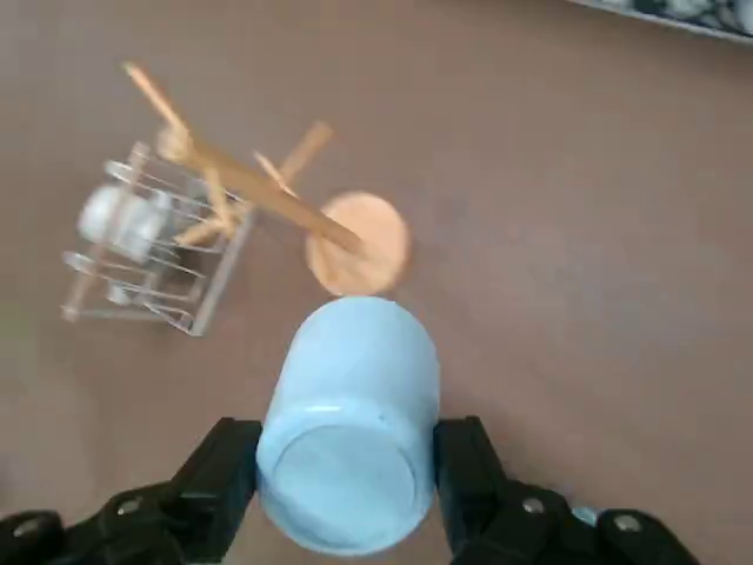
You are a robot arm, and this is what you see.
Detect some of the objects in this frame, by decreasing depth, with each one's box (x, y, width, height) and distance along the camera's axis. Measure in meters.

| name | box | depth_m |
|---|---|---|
| metal wire dish rack | [62, 144, 192, 193] | 0.776 |
| white cup | [78, 185, 93, 79] | 0.629 |
| wooden mug tree | [125, 62, 284, 233] | 0.627 |
| white cup | [256, 297, 183, 259] | 0.119 |

